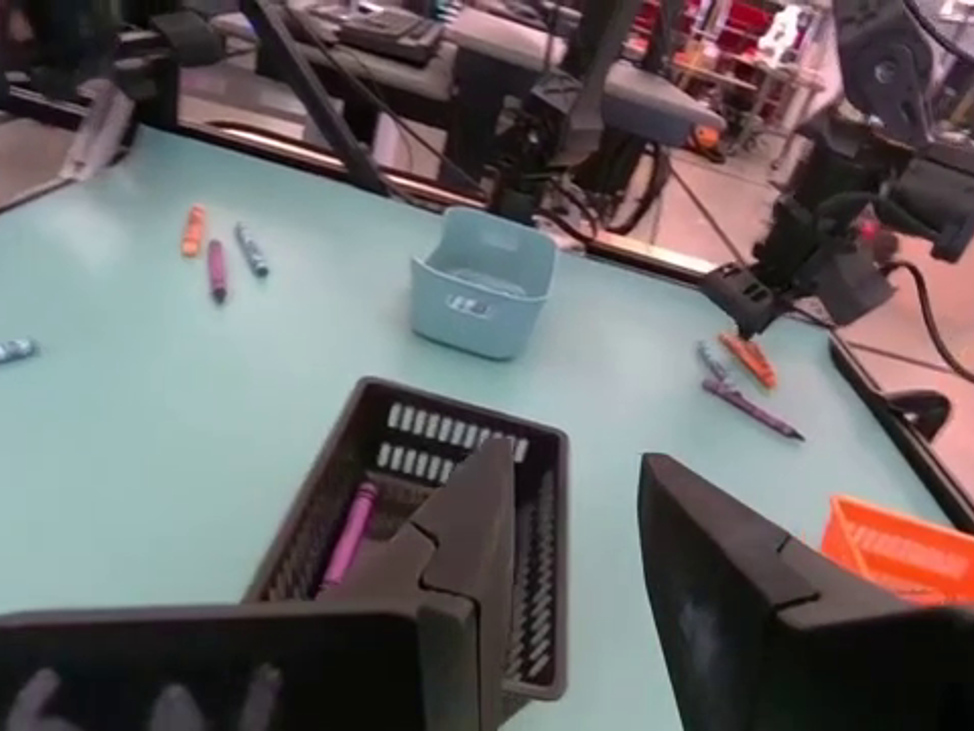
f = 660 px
### Camera's view: is leftward or rightward the way to push the blue crayon @ (11, 352) so it ends up touching the purple crayon @ (366, 494)?
Rightward.

### Measuring the gap starting at the gripper and ending at the purple crayon @ (366, 494), which direction would the ruler point, from the camera's view, left or right?
Left.

